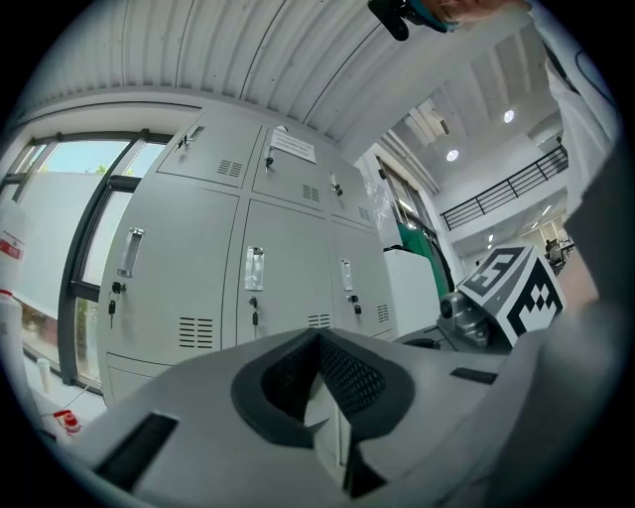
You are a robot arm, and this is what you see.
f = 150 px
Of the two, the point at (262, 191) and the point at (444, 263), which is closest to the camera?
the point at (262, 191)
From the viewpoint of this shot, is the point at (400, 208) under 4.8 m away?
yes
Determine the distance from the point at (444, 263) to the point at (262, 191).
roughly 1.910 m
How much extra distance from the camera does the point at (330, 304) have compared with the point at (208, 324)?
roughly 0.170 m
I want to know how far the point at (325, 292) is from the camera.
roughly 0.421 m
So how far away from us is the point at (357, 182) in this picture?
roughly 0.768 m
